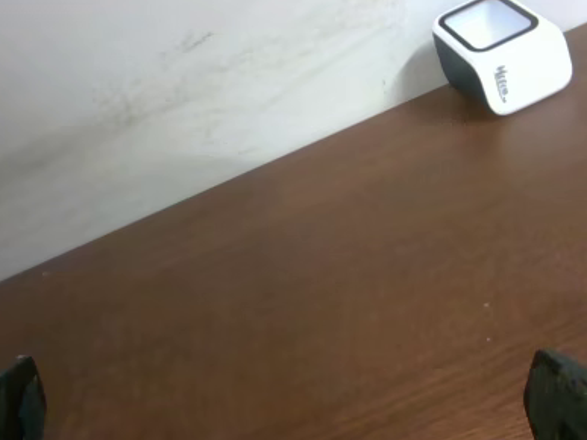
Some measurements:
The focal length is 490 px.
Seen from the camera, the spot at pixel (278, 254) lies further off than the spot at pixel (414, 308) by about 12 cm.
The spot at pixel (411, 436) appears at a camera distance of 27 cm.
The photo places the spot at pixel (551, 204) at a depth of 37 cm.
